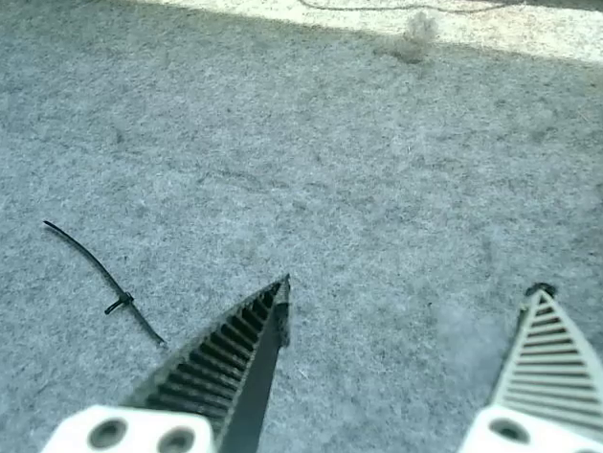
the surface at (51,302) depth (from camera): 21.9 cm
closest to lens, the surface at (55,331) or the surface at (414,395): The surface at (414,395)
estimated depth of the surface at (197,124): 27.1 cm
